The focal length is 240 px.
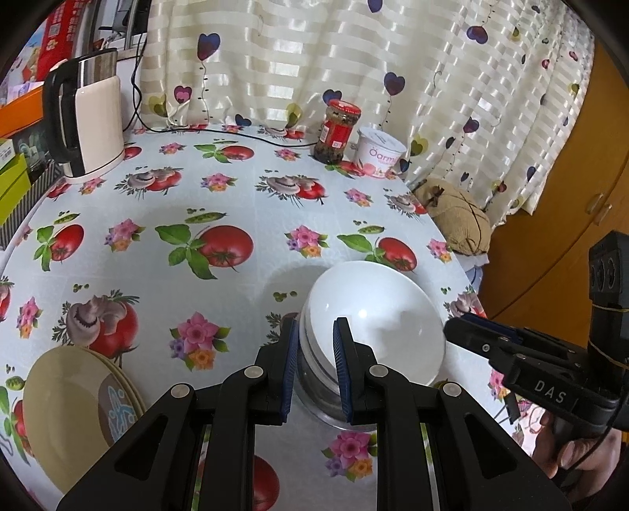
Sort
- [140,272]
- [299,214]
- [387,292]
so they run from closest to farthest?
[387,292] < [140,272] < [299,214]

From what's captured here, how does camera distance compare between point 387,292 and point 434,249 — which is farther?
point 434,249

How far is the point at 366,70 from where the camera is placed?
0.427 meters

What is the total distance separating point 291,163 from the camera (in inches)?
17.53

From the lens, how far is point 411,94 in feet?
1.428

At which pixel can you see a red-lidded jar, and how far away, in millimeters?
[338,134], 425 millimeters

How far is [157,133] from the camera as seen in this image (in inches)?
16.49

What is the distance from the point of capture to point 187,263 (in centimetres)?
24.3

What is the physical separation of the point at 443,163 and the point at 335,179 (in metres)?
0.498

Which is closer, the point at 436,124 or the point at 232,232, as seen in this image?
the point at 232,232

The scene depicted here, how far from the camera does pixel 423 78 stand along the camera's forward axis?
38.5 cm

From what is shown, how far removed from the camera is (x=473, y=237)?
0.585m

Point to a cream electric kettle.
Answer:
[91,122]

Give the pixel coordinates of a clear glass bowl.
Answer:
(326, 401)

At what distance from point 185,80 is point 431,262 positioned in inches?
25.21

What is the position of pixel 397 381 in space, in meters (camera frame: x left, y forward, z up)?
(-0.029, 0.071, -0.039)

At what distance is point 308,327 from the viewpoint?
5.60 inches

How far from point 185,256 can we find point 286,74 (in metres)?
0.455

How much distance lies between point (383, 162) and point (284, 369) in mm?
490

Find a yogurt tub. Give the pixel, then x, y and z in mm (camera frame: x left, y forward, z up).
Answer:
(379, 151), at (-139, 448, 232)

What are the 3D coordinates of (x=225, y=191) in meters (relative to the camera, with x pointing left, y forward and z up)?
(0.131, 0.335, 0.109)
